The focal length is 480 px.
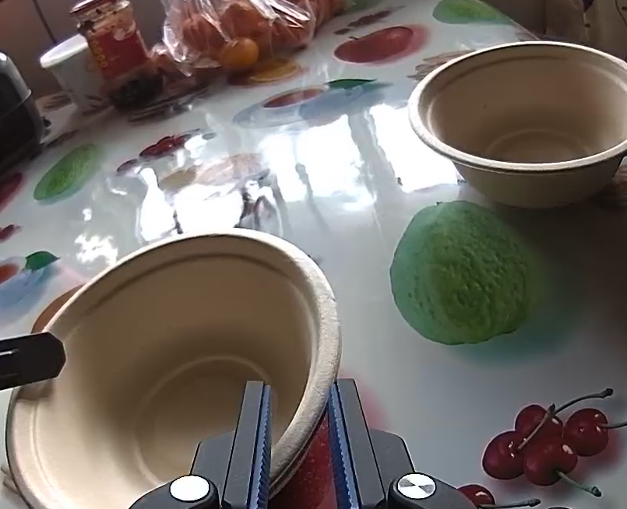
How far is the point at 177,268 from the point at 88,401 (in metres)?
0.07

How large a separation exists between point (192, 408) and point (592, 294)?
0.584 ft

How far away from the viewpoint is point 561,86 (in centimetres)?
24.6

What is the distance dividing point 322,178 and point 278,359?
0.491 ft

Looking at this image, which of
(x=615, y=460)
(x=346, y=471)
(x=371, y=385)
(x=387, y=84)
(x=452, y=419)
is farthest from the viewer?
(x=387, y=84)

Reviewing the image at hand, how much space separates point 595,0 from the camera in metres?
0.39

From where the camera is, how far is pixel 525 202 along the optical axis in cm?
21.2

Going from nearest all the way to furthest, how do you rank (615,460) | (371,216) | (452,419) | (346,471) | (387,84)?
(346,471)
(615,460)
(452,419)
(371,216)
(387,84)

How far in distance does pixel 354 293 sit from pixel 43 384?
0.476ft

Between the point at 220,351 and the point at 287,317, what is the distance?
0.132ft

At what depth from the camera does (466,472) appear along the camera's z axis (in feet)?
0.50

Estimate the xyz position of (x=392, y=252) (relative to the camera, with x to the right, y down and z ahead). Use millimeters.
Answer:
(40, -1, 240)

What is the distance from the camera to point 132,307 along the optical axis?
0.635 ft

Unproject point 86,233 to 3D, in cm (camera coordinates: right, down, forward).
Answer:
(-16.8, -1.6, 32.9)

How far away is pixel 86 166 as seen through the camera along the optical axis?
16.35 inches

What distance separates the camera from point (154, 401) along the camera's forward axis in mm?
189

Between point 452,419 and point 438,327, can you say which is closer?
point 452,419

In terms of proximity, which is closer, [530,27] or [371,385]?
[371,385]

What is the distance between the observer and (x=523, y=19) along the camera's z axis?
0.66 m

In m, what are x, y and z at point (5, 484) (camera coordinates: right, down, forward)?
(-0.157, 0.117, 0.188)

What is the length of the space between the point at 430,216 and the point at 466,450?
0.13 metres

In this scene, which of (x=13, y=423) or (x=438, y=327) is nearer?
(x=13, y=423)

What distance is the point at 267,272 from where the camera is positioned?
0.588ft
